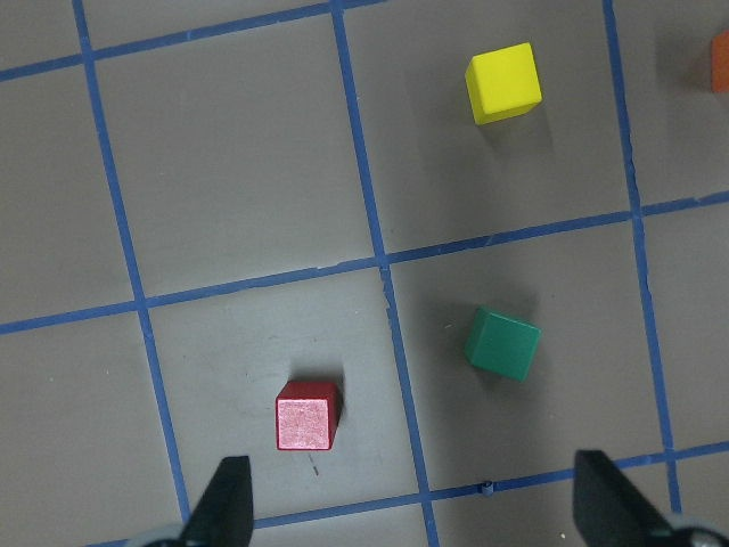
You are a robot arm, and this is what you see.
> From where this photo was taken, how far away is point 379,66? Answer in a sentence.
Point 379,66 sits about 48.8 centimetres away.
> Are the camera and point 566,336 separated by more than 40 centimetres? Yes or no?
Yes
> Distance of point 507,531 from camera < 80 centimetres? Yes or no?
Yes
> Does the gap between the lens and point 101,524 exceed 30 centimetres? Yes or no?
Yes
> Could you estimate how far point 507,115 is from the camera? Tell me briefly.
Estimated at 47.2 centimetres.
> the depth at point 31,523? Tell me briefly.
Depth: 53.8 centimetres.
